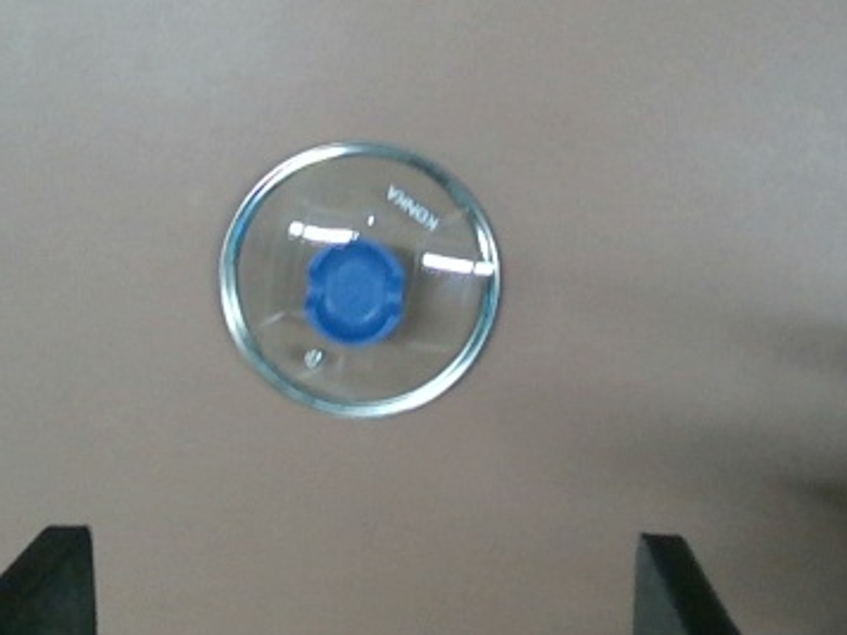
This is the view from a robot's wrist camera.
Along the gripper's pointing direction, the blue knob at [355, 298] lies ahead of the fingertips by 37cm.
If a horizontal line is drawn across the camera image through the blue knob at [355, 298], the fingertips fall below it.
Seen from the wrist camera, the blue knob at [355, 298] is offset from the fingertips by 3cm left.
